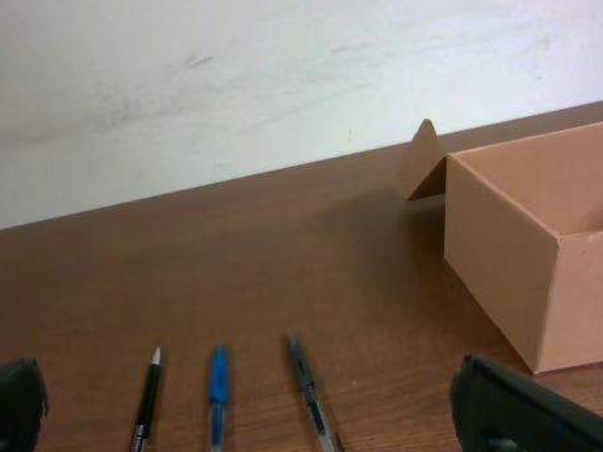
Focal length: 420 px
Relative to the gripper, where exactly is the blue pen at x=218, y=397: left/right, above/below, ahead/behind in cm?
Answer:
The move is 2.5 centimetres to the left, 15.6 centimetres down and 13.5 centimetres forward.
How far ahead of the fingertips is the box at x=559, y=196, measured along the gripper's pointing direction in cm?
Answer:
Around 25.3 centimetres to go.
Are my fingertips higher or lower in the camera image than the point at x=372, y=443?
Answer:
The fingertips are higher in the camera image.
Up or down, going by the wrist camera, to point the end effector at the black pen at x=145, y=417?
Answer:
It has to go down to point at the black pen at x=145, y=417.
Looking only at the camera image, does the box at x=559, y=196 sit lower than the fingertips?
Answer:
No.
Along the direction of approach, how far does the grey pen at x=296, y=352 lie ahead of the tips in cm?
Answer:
Still 17.1 centimetres.
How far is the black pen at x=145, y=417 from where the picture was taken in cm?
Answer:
About 29.0 centimetres from the camera.
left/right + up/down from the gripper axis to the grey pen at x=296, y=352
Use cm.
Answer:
Aligning the claw with the grey pen at x=296, y=352 in the end effector's frame takes 3.1 centimetres to the right and 14.8 centimetres down.
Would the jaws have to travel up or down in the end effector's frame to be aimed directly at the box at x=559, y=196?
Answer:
In the tool frame, pointing straight at the box at x=559, y=196 requires the gripper to move down.
